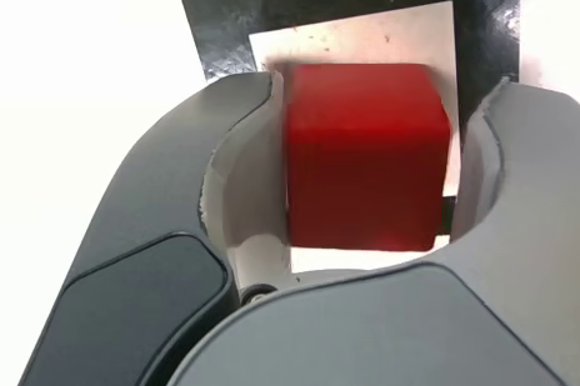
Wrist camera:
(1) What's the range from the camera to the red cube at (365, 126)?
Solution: 11.4 cm
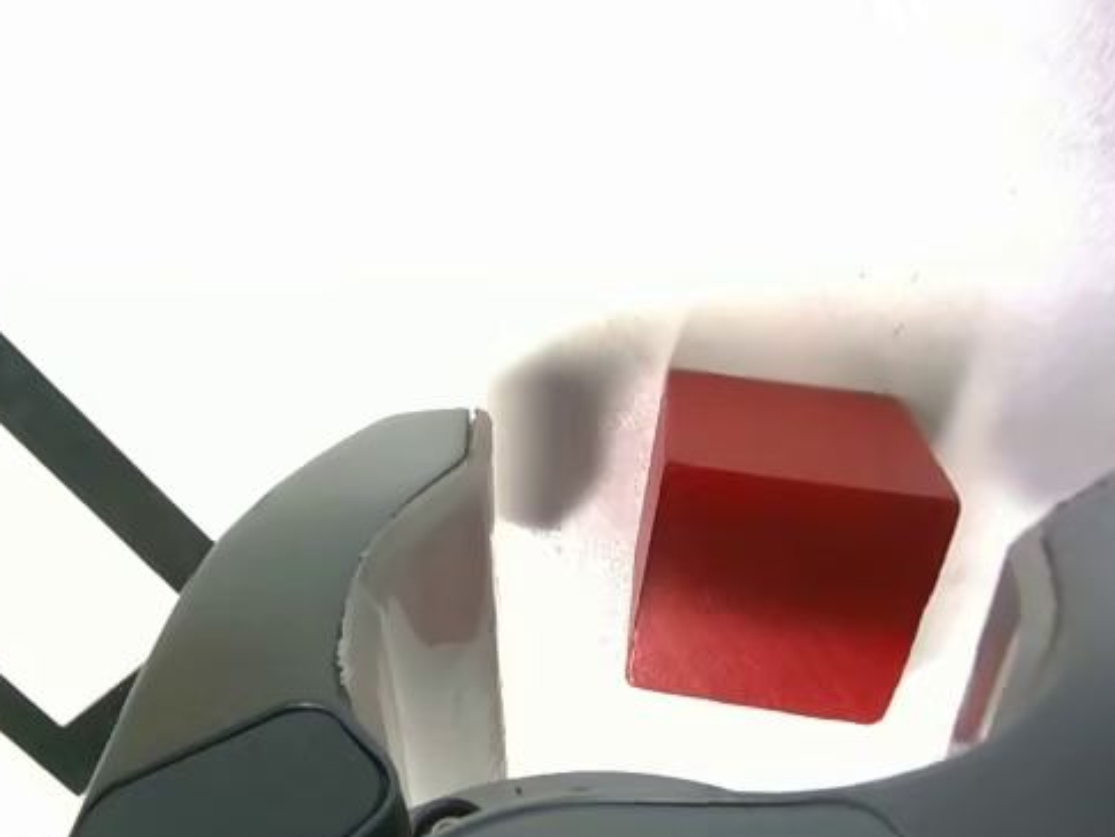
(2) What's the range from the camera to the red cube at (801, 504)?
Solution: 12.2 cm
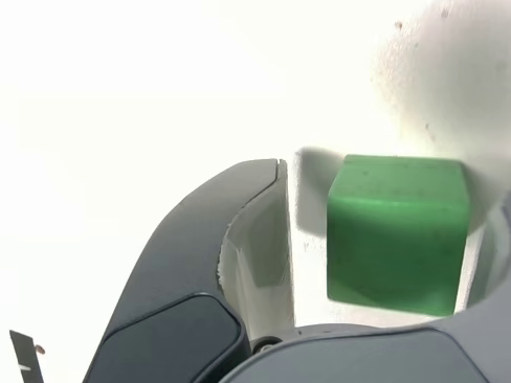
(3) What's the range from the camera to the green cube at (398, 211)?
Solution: 11.7 cm
